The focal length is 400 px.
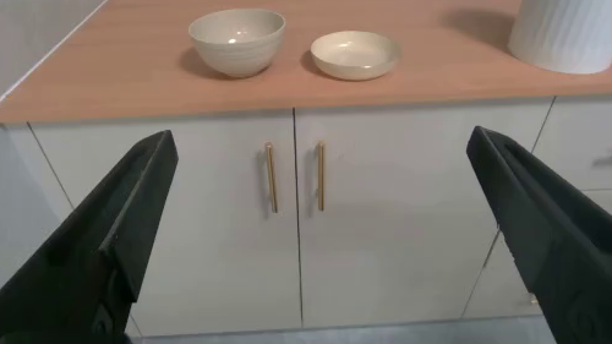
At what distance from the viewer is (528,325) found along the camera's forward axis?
1.074 metres

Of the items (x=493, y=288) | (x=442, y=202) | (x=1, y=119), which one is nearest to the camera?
(x=1, y=119)

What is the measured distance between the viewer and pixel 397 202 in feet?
2.362

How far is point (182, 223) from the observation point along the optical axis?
0.724 meters

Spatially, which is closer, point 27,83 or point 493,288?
point 27,83

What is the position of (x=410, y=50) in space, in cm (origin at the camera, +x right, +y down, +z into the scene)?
(17.9, -20.7, 67.6)

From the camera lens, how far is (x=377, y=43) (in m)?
0.653

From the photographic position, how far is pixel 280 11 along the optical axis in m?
0.830

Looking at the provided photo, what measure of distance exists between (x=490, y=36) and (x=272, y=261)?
600mm

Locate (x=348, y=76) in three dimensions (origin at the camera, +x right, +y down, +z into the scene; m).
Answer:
(0.061, -0.138, 0.573)

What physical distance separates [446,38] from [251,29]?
0.354m

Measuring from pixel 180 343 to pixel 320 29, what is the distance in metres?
0.867

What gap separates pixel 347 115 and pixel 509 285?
2.083 feet

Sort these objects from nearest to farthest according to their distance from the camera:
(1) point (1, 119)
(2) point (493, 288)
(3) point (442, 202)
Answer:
(1) point (1, 119)
(3) point (442, 202)
(2) point (493, 288)

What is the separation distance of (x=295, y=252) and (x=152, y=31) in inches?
20.56

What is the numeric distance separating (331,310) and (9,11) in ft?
2.812

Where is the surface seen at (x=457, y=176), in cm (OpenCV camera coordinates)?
(25.9, 0.8, 68.8)

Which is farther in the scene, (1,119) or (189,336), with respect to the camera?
(189,336)

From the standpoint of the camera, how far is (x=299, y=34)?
0.726 m

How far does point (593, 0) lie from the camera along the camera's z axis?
0.529 meters

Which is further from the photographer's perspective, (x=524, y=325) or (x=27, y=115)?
(x=524, y=325)

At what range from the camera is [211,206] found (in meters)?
0.699

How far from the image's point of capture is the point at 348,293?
0.916m
